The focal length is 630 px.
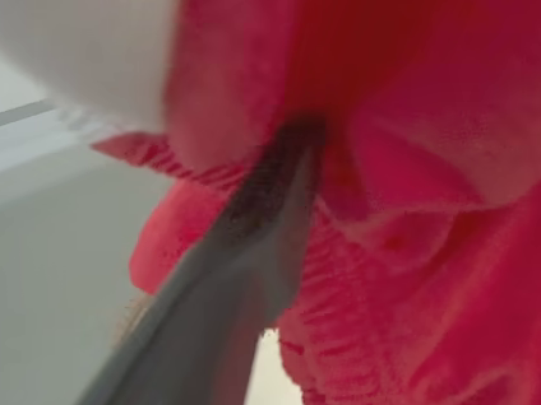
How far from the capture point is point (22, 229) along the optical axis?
2.419ft

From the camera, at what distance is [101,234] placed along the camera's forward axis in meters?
0.745

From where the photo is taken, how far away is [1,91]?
2.082 ft

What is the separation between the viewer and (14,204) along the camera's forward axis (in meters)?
0.747
